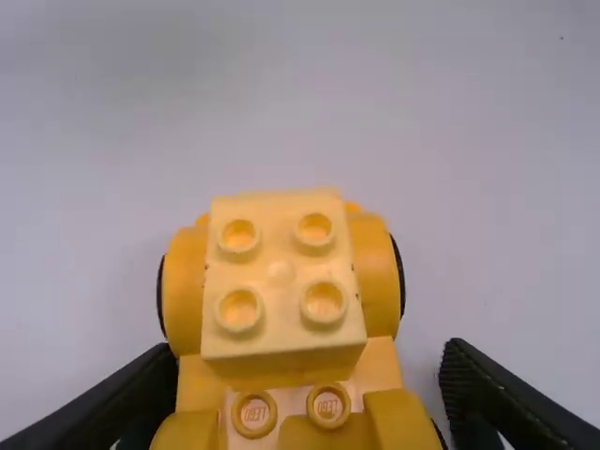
| estimated depth of the pale yellow block at (278, 272) | 7.3 cm |
| farther one between point (394, 188) and point (264, 410) | Point (394, 188) |
| 3D distance between the pale yellow block at (278, 272) and point (387, 358) | 3.2 cm |
| point (163, 158) depth from viewpoint | 14.6 cm |
| viewer distance to point (492, 247) | 12.6 cm |
| distance camera to point (4, 161) | 14.4 cm |
| camera-to-point (515, 281) distance | 11.9 cm |
